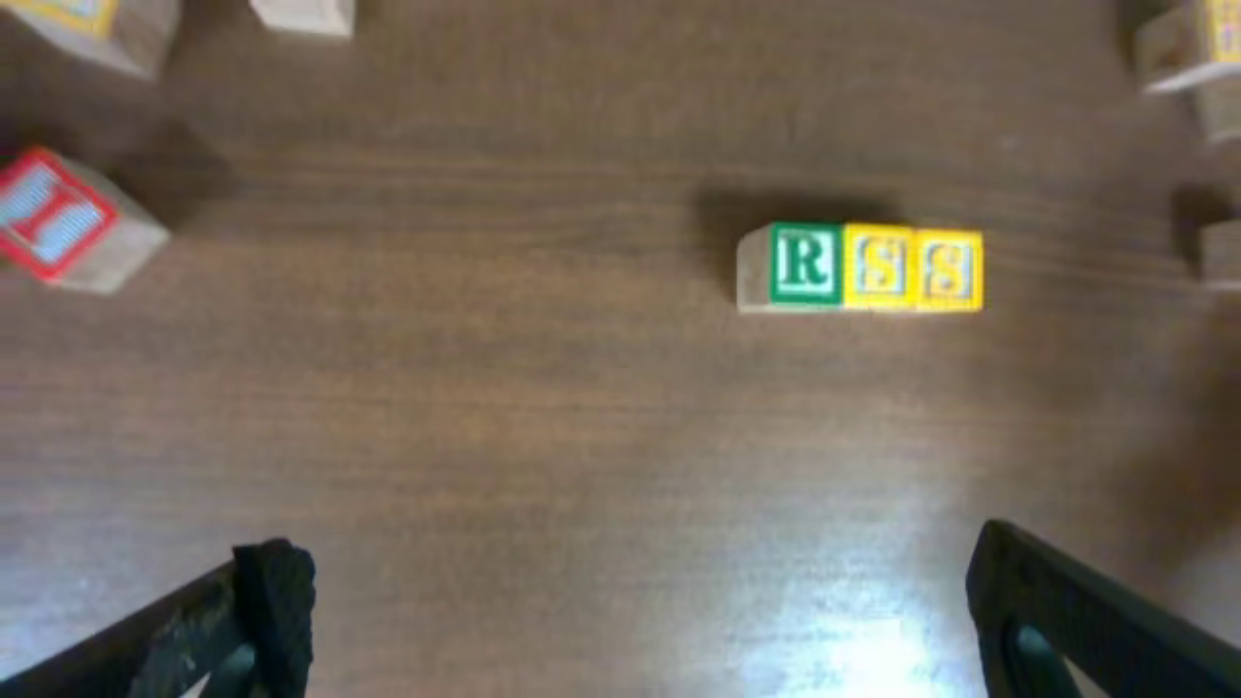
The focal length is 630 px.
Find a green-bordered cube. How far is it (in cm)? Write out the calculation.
Position in the image: (807, 245)
Endpoints: (806, 223), (806, 307)
Size in pixels = 307 - 223 = 84 px
Actual size: about 3.1 cm
Distance from the camera = focal length * actual size / size in pixels = 630 * 3.1 / 84 = 23.2 cm
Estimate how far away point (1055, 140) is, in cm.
29.5
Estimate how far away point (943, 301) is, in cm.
24.5
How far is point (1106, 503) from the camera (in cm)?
29.6
